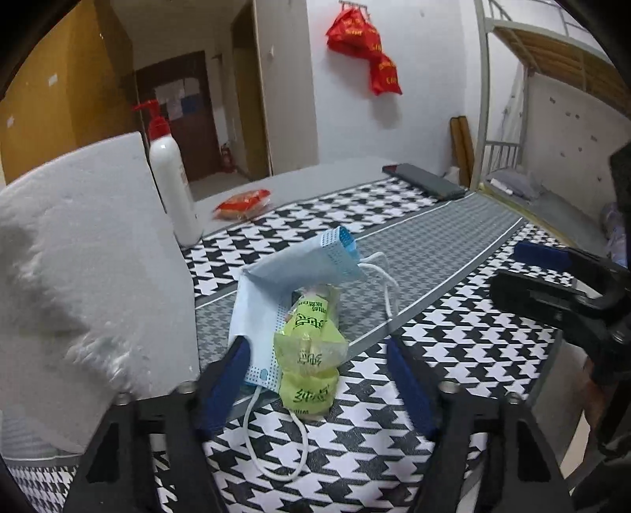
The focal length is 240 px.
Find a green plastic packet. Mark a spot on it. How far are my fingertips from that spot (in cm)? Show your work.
Where the fingertips would meet: at (317, 338), depth ≈ 13.1 cm
Green plastic packet: at (310, 348), depth ≈ 11.7 cm
Ahead = object depth - fingertip depth = 11.7 - 13.1 = -1.4 cm
Right of the fingertips ≈ -0.3 cm
Down from the fingertips ≈ 0.2 cm
Total distance = √(ahead² + right² + down²) = √((-1.4)² + (-0.3)² + 0.2²) = 1.4 cm
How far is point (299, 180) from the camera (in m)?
0.420
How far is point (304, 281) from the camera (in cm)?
16.5
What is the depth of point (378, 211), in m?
0.311
